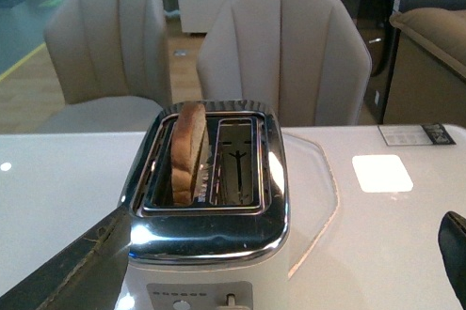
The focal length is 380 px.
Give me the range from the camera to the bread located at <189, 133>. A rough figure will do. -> 36 cm.
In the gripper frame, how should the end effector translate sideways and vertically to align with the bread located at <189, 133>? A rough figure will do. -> 7 cm left, then 11 cm down.
